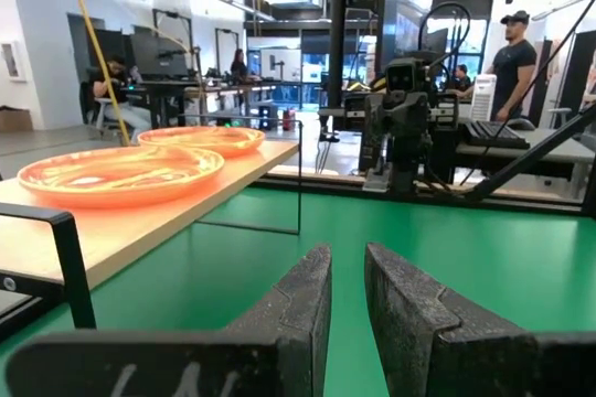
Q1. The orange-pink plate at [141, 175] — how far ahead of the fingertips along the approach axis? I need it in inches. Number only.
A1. 8.9

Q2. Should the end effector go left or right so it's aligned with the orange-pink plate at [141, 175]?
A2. left

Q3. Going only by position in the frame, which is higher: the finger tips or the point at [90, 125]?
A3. the point at [90, 125]

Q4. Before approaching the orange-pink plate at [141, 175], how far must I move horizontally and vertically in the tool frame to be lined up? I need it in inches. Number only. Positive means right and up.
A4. (-7.0, -1.4)

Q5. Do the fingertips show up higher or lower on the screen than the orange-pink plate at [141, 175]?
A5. lower

